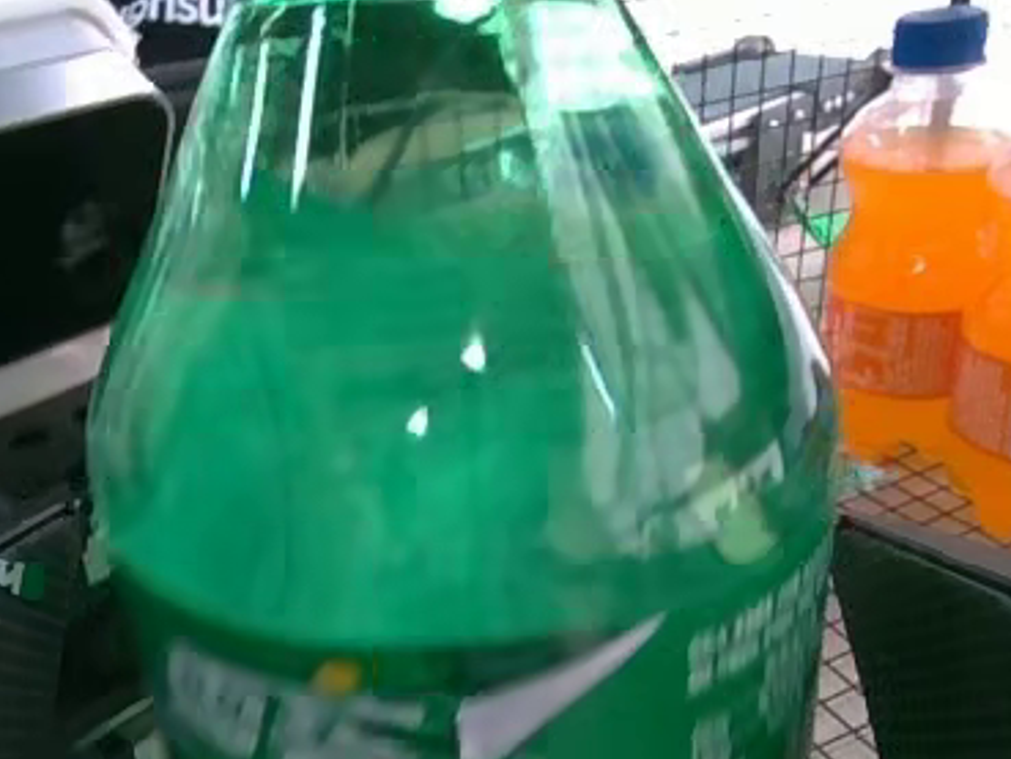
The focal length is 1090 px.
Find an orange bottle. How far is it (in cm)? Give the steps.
Location: (910, 264)
Opposite edges: (865, 461), (956, 7)
Apparent size = √((956 − 865)² + (461 − 7)²) = 463 px
True size ≈ 15.8 cm
Distance = focal length × true size ÷ apparent size = 1090 × 15.8 ÷ 463 = 37.2 cm
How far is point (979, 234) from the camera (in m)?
0.355
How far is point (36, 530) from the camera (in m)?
0.091
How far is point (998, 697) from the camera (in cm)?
7.3
